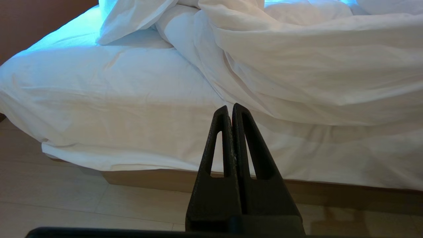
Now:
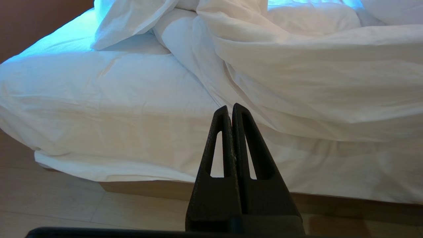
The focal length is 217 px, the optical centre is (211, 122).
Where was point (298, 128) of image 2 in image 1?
[293, 113]
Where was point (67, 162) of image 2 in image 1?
[73, 152]
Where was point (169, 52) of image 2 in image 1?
[171, 46]
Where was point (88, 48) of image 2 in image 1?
[94, 43]
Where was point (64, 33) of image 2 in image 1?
[70, 29]
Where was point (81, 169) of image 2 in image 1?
[87, 159]
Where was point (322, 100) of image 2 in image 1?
[313, 84]
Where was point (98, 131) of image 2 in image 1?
[104, 121]
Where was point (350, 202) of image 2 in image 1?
[345, 192]
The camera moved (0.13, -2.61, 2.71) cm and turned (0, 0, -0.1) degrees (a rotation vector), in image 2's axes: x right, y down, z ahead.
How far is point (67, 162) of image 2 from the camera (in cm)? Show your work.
Match in image 1: (73, 152)
Lens distortion: small
Without the rotation = (73, 152) rotated by (0, 0, 0.1) degrees = (73, 152)
Disparity in y = 152 − 162 = -10 px
Pixels from centre = 152 − 122 = 30 px
Depth = (focal length × move down − pixels from centre × move ahead) / disparity = (217 × (-2.61) − 30 × 2.71) / (-10) = (-566.37 − 81.3) / (-10) = -647.67 / (-10) = 64.8 cm
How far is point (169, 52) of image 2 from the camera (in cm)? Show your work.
Match in image 1: (171, 46)
Lens distortion: small
Without the rotation = (171, 46) rotated by (0, 0, 0.1) degrees = (171, 46)
Disparity in y = 46 − 52 = -6 px, too small to triangulate
Depth ≈ 59.6 cm
